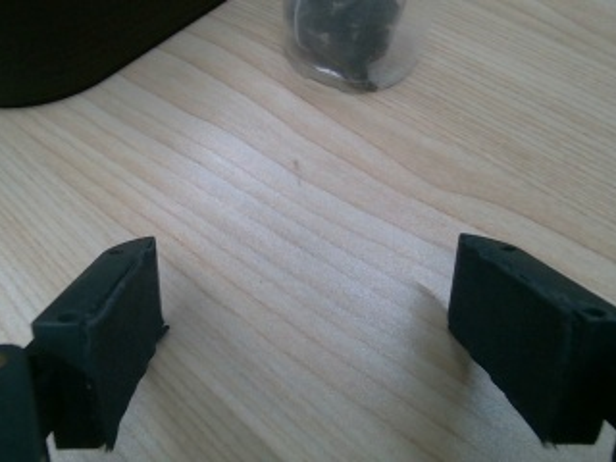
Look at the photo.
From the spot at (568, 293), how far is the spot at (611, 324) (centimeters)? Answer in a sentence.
The estimated distance from the spot at (611, 324) to the spot at (568, 293) is 0.7 cm.

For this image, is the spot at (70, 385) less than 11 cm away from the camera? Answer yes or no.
Yes.

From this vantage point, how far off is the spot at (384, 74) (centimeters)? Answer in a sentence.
The z-distance from the camera to the spot at (384, 74) is 14.4 cm.

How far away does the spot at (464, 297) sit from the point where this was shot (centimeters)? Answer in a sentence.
The camera is separated from the spot at (464, 297) by 8.9 cm.

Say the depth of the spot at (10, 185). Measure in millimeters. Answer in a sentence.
Along the camera's viewing axis, the spot at (10, 185) is 116 mm out.

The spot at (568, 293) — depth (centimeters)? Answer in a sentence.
Relative to the camera, the spot at (568, 293) sits at a depth of 6.9 cm.

